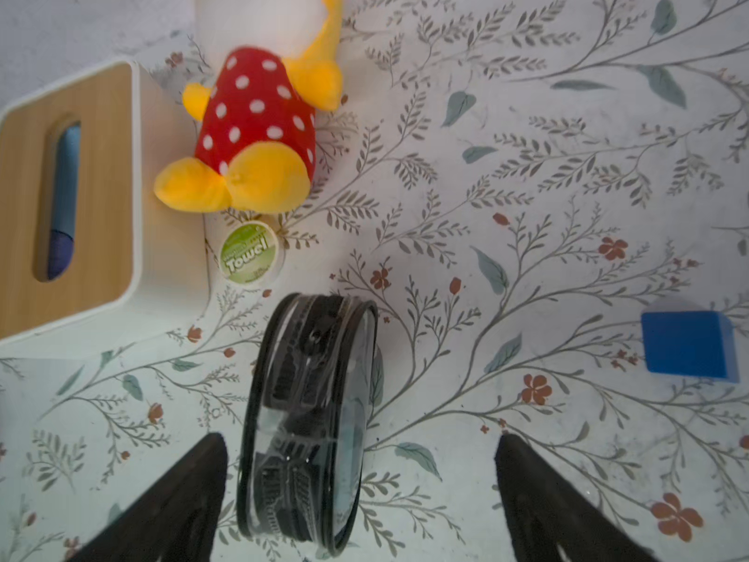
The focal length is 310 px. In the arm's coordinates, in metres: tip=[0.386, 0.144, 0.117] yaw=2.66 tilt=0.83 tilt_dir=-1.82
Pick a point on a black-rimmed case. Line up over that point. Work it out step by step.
Black-rimmed case: pixel (311, 419)
Going straight down, the gripper lands at: (402, 427)
Offset right in the image ≈ -0.023 m
Offset up in the image ≈ 0.008 m
Image right, in the arm's axes = (cos(yaw), sin(yaw)) = (cos(2.66), sin(2.66)) = (-0.886, 0.463)
Image up, in the arm's axes = (-sin(yaw), cos(yaw)) = (-0.463, -0.886)
Move = offset right × image right + offset up × image up = -0.023 × (-0.886, 0.463) + 0.008 × (-0.463, -0.886) = (0.017, -0.018) m
Goal = tip + move = (0.386, 0.144) + (0.017, -0.018) = (0.403, 0.126) m
Length of the move = √(0.017² + (-0.018)²) = 0.025 m
Lined up before the move (within 0.02 m)? 0.025 ≥ 0.02, so no
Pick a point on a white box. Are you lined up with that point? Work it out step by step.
White box: pixel (53, 209)
Going straight down, the gripper lands at: (402, 427)
Offset right in the image ≈ -0.220 m
Offset up in the image ≈ 0.122 m
Image right, in the arm's axes = (cos(yaw), sin(yaw)) = (cos(2.66), sin(2.66)) = (-0.886, 0.463)
Image up, in the arm's axes = (-sin(yaw), cos(yaw)) = (-0.463, -0.886)
Move = offset right × image right + offset up × image up = -0.220 × (-0.886, 0.463) + 0.122 × (-0.463, -0.886) = (0.138, -0.210) m
Goal = tip + move = (0.386, 0.144) + (0.138, -0.210) = (0.524, -0.066) m
Length of the move = √(0.138² + (-0.210)²) = 0.251 m
Lined up (within 0.02 m)? 0.251 ≥ 0.02, so no
